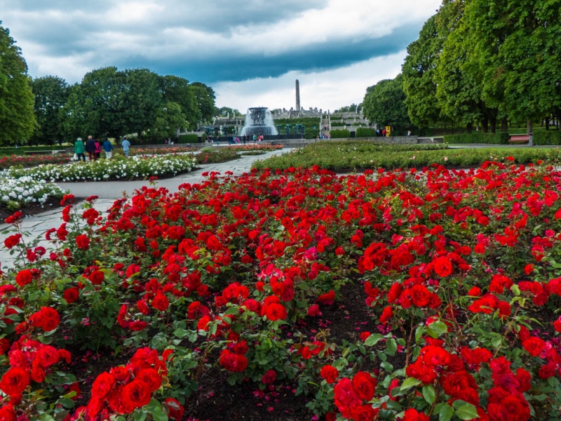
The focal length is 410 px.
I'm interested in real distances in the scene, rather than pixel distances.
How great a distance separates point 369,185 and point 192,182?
7310 mm

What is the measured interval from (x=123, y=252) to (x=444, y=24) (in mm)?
34315

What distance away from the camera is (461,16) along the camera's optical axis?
28.9m

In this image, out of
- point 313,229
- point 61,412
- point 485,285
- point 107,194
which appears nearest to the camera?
point 61,412

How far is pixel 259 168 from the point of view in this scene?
11.8m

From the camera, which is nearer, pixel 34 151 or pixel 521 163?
pixel 521 163

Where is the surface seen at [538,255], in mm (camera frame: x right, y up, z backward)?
(1948, -336, -3102)

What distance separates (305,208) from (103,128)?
46.5 metres

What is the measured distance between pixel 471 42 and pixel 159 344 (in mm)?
27499

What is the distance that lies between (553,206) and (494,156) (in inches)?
326

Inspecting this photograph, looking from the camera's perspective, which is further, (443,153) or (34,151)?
(34,151)

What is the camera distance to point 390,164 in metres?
12.7

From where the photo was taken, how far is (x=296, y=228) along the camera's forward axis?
11.5 feet

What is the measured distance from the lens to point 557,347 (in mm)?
2340

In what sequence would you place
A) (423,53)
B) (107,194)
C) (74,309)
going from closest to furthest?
1. (74,309)
2. (107,194)
3. (423,53)

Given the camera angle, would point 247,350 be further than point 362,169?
No

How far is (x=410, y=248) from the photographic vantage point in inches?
112

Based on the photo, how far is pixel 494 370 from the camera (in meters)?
1.42

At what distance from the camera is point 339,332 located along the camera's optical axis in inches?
117

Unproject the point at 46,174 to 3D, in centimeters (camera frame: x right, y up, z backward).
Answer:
(-796, 123, -1401)

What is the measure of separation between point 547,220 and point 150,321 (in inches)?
169

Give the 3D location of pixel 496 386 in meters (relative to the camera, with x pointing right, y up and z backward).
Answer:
(0.73, -0.60, -1.40)

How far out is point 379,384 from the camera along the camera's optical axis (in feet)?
5.96
